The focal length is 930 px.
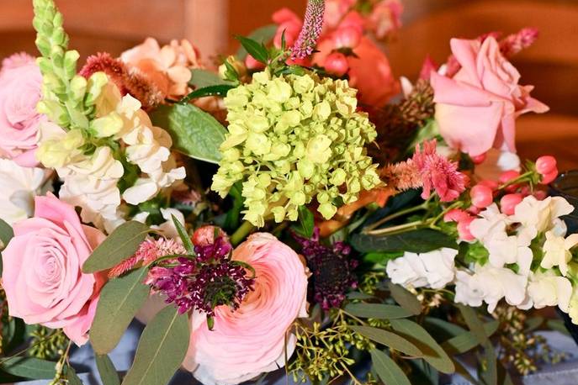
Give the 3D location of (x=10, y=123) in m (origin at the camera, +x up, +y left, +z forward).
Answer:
(0.05, 0.19, 0.64)

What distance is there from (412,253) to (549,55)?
10.0ft

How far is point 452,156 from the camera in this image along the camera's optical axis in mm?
750

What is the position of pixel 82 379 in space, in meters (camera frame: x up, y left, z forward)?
(-0.14, 0.16, 0.71)

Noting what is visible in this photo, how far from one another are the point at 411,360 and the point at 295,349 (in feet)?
0.37

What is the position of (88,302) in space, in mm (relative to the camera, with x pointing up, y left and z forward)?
(-73, 133, 616)

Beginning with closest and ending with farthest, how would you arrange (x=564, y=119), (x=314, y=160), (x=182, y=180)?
(x=314, y=160)
(x=182, y=180)
(x=564, y=119)

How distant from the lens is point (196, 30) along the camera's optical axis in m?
1.46

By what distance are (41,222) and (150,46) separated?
0.22 meters

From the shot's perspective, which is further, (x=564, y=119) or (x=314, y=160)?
(x=564, y=119)

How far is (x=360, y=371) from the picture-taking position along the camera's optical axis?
749 millimetres

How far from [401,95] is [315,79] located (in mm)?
321

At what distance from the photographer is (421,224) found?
69 cm

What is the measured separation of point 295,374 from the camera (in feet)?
2.16

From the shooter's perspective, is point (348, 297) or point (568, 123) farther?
point (568, 123)

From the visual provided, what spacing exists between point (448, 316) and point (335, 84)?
10.7 inches

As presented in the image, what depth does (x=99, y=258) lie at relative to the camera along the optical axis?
587mm

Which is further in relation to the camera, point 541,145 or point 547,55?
point 547,55

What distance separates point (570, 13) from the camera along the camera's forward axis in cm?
350

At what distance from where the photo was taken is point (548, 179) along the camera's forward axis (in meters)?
0.67

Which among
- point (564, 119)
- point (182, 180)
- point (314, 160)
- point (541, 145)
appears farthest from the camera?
point (564, 119)

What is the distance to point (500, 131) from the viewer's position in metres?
0.73

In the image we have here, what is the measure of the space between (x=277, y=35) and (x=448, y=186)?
0.86 ft
